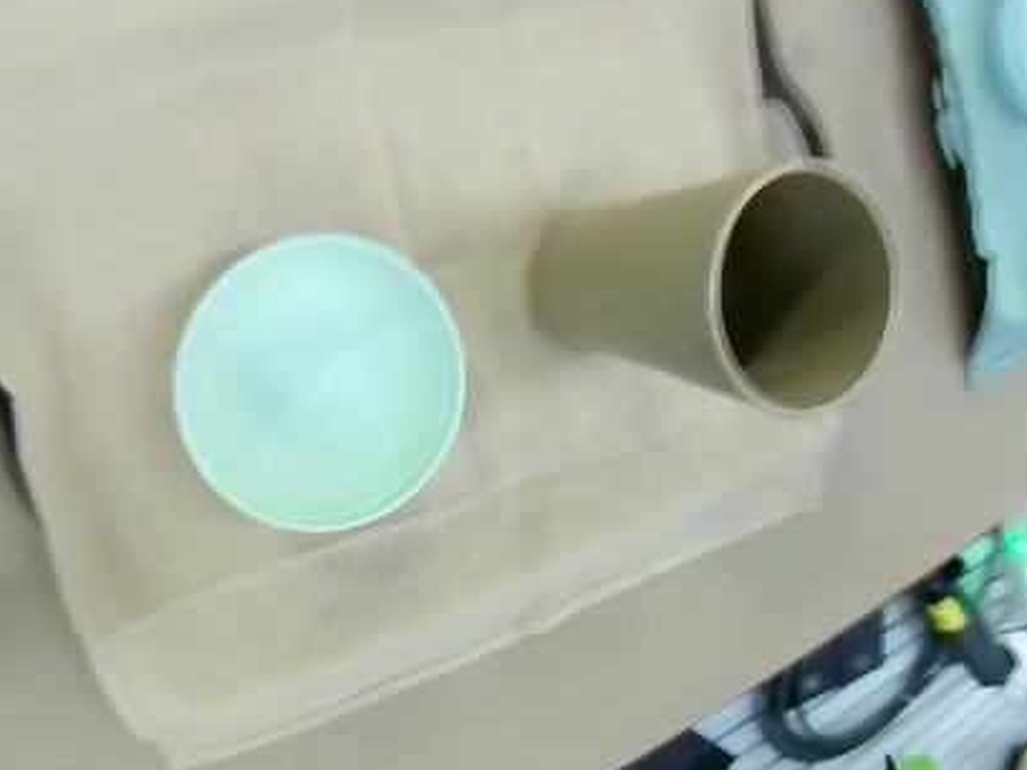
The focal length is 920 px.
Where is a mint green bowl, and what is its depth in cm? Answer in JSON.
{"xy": [316, 362], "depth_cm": 37.4}
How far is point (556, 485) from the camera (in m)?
0.47
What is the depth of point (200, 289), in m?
0.36
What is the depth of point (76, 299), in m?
0.33
